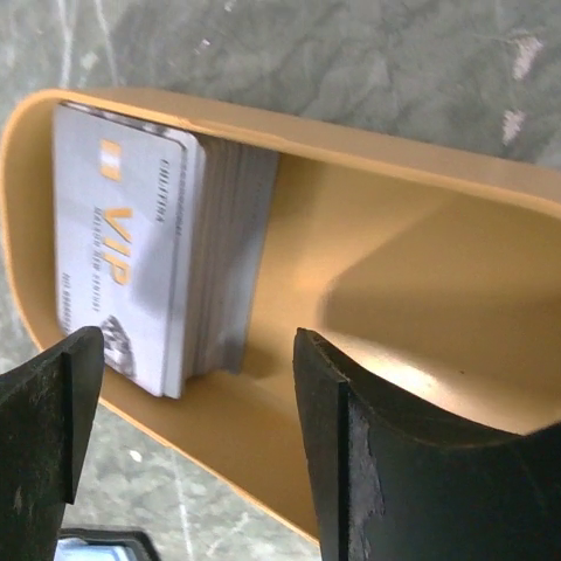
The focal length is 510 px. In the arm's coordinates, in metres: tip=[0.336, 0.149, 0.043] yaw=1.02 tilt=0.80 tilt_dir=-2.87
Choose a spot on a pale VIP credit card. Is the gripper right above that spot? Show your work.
Pale VIP credit card: at (116, 163)
Going straight down, the gripper lands at: (242, 315)
Gap right in the picture ≈ -0.028 m
Gap up in the picture ≈ 0.050 m
Picture right, in the arm's axes = (cos(yaw), sin(yaw)) = (cos(1.02), sin(1.02)) = (0.523, 0.852)
Picture up, in the arm's axes = (-sin(yaw), cos(yaw)) = (-0.852, 0.523)
Move = gap right × picture right + gap up × picture up = -0.028 × (0.523, 0.852) + 0.050 × (-0.852, 0.523) = (-0.057, 0.002) m
Goal = tip + move = (0.336, 0.149) + (-0.057, 0.002) = (0.279, 0.151) m
Length of the move = √((-0.057)² + 0.002²) = 0.057 m
Lined up (within 0.02 m)? 0.057 ≥ 0.02, so no
